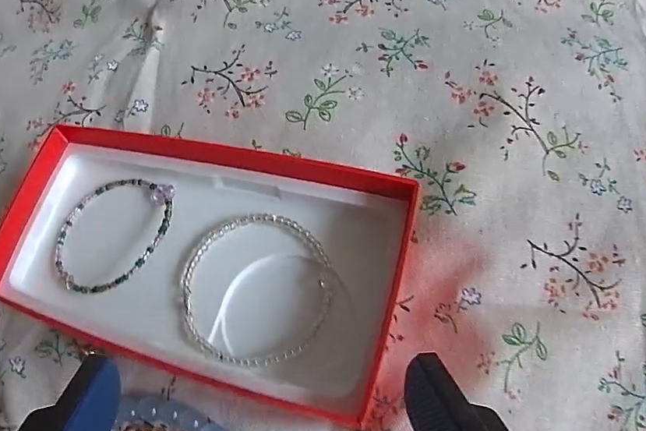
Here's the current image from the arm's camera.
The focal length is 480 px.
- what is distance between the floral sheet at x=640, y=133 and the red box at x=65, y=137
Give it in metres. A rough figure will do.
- That's roughly 0.32 metres.
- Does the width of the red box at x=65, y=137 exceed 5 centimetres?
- yes
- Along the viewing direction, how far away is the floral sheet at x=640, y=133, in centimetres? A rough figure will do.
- Looks like 21 centimetres.
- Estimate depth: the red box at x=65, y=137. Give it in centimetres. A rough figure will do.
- The camera is 23 centimetres from the red box at x=65, y=137.
